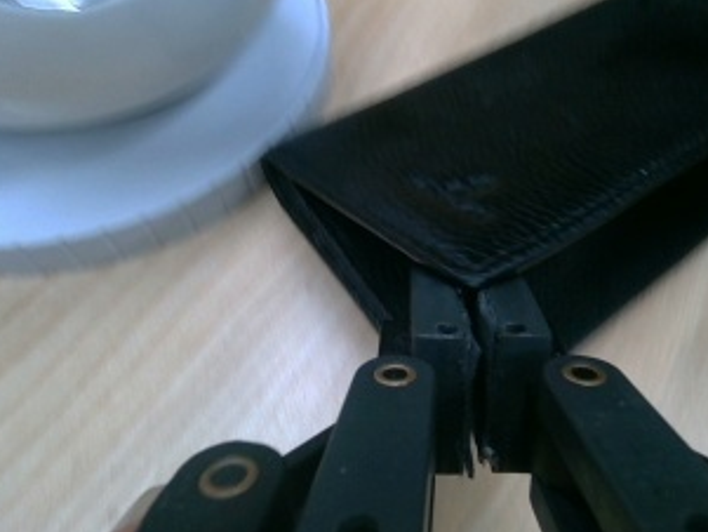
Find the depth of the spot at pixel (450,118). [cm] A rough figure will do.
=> Approx. 13 centimeters.
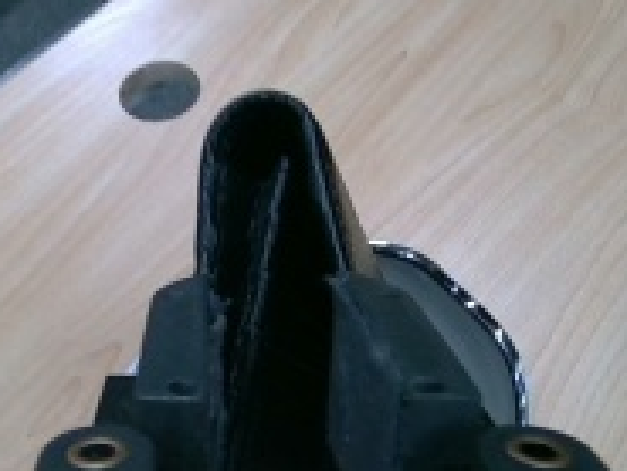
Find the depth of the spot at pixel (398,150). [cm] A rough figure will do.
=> Approx. 42 centimeters.
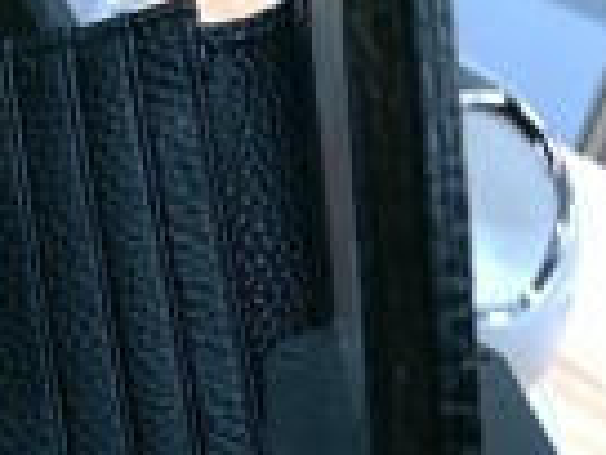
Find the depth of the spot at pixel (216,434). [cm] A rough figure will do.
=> Approx. 16 centimeters.
